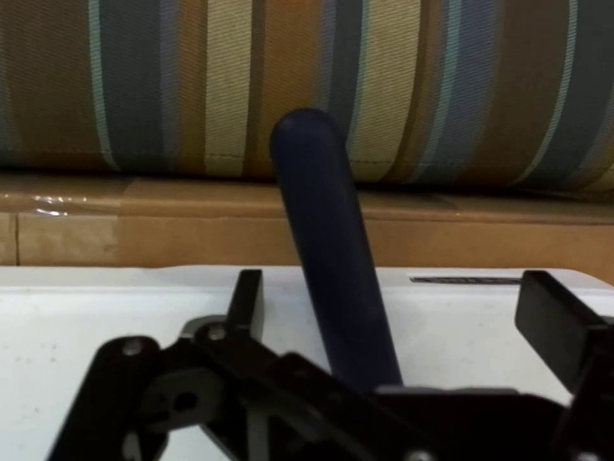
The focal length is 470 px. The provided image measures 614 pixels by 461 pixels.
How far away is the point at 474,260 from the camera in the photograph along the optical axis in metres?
0.203

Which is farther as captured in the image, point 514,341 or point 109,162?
point 109,162

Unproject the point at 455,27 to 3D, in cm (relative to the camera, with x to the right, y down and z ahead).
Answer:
(6.4, -8.7, 20.3)

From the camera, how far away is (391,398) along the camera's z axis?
0.092m

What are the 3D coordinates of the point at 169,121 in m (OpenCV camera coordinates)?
(-0.060, -0.047, 0.204)

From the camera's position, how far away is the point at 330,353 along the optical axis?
0.503 feet

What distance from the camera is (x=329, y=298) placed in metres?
0.147

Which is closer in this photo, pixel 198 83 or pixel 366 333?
pixel 366 333

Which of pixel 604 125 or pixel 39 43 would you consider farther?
pixel 604 125

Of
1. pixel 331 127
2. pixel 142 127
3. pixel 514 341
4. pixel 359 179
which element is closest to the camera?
pixel 331 127

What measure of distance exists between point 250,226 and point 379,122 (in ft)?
0.247

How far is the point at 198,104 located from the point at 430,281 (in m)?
0.121

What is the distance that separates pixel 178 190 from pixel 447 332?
125 mm

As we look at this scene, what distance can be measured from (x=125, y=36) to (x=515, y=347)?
0.650 feet

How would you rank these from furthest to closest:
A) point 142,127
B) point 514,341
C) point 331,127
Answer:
point 142,127
point 514,341
point 331,127

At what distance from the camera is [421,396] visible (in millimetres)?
95

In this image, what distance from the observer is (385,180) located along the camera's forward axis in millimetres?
229

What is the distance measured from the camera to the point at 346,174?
0.469 feet

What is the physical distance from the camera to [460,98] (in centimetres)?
20.8

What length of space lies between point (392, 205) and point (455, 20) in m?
0.084

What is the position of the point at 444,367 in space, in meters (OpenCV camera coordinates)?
(0.052, 0.052, 0.178)

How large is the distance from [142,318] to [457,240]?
13.0 cm

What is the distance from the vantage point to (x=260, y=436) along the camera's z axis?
95 millimetres
